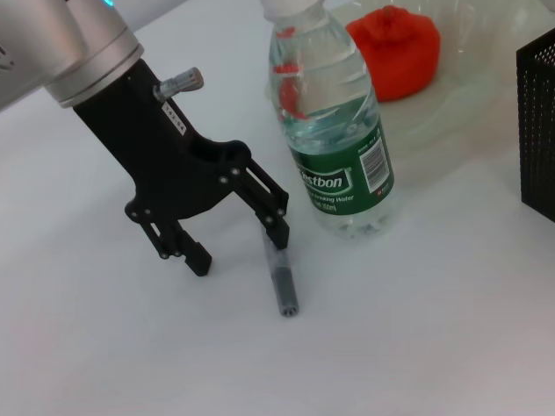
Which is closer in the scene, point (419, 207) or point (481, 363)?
point (481, 363)

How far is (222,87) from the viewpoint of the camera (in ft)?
1.818

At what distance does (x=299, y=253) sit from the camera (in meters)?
0.358

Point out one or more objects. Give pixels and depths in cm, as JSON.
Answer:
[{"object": "art knife", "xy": [281, 276], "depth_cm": 34.1}, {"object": "bottle", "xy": [334, 128], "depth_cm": 28.8}]

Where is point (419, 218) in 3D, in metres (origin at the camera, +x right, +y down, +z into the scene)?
(0.092, 0.007, 0.344)

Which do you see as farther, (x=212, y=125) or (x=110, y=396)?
(x=212, y=125)

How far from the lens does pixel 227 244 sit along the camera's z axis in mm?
387

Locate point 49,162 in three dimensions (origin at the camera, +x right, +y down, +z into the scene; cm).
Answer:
(-23.9, -4.7, 56.6)

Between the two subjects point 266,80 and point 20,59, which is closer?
point 20,59

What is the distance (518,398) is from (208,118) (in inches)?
14.52

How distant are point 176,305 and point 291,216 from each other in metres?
0.102

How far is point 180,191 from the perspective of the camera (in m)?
0.301

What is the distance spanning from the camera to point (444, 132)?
0.392 m

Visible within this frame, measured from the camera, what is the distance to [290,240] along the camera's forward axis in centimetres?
36.9

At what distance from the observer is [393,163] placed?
387mm

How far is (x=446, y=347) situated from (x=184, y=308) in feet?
0.559

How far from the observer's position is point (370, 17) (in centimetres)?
42.2

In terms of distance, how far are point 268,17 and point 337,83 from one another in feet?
0.158
